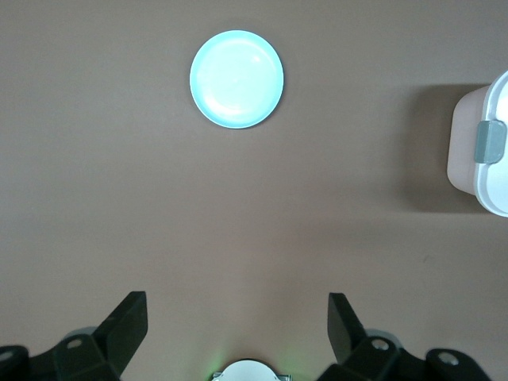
The light blue plate width?
Answer:
0.184 metres
Depth reading at the light blue plate?
Answer:
0.612 metres
